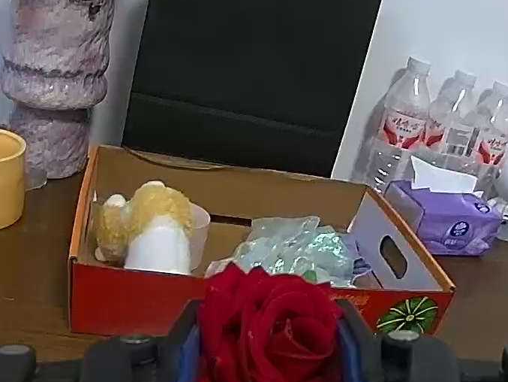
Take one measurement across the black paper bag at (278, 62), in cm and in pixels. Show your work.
Actual span ≈ 25.2 cm
Edges: (142, 29), (358, 82)
Span in the image = √((358 - 142)² + (82 - 29)²) = 222 px
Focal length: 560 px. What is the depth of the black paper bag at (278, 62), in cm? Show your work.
Depth = focal length × actual span / span in the image = 560 × 25.2 / 222 = 63.6 cm
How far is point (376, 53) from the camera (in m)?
0.758
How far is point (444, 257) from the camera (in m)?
0.708
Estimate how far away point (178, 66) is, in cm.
60.6
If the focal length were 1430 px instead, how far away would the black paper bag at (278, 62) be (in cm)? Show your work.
Depth = focal length × actual span / span in the image = 1430 × 25.2 / 222 = 162.3 cm
